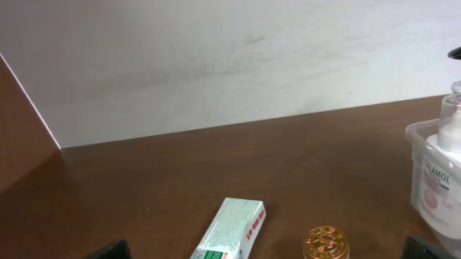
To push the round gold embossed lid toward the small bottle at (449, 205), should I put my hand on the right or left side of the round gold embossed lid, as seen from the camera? Left.
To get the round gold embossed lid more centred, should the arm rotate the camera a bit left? No.
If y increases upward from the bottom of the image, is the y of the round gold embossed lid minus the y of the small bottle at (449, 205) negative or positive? Negative.
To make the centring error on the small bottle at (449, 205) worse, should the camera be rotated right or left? Left.
